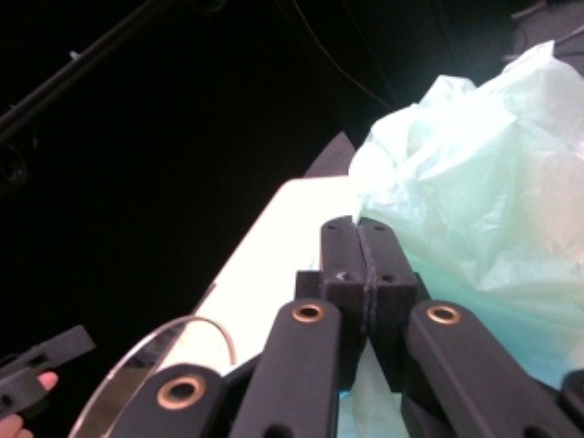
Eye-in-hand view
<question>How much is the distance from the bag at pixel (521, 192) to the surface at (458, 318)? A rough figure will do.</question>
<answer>0.06 metres</answer>
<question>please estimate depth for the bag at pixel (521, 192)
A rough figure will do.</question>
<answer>0.11 metres</answer>
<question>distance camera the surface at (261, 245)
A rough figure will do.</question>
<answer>0.64 metres</answer>
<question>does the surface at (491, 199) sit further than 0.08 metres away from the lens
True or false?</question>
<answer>true</answer>
